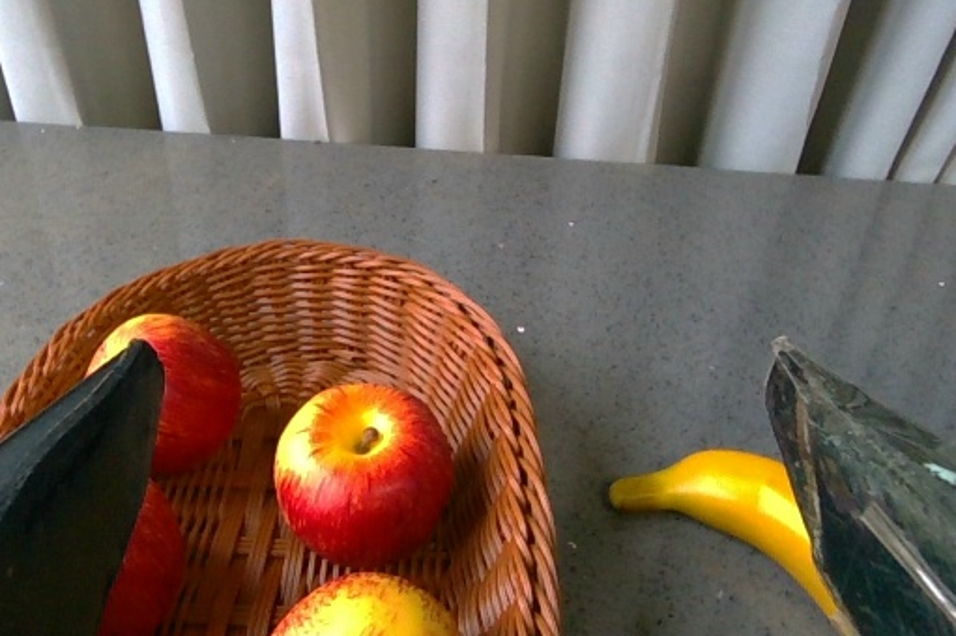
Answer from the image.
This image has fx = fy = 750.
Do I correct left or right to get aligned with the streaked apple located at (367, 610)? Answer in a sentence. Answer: I'm going with left.
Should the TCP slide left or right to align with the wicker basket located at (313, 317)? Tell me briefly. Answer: Left!
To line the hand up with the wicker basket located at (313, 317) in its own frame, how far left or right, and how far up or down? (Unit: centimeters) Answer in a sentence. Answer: To line the gripper up with the wicker basket located at (313, 317) in its own frame, it should move 5.3 centimetres to the left and 20.1 centimetres down.
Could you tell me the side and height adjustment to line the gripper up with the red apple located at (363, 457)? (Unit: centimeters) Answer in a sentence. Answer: Shift 1.9 centimetres to the left and 15.8 centimetres down.
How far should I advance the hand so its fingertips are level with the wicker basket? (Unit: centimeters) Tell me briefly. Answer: Close to 26.8 centimetres.
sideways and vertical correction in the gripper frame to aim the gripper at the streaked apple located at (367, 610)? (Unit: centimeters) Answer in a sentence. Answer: The alignment correction needed for the streaked apple located at (367, 610) in the gripper frame is 1.6 centimetres to the left and 15.1 centimetres down.
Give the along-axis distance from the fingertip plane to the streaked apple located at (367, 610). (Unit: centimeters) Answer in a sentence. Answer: I'd say 5.9 centimetres.
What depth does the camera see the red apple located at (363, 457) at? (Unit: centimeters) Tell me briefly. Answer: 28.9 centimetres from the camera.
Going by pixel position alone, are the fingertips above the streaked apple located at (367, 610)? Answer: Yes.
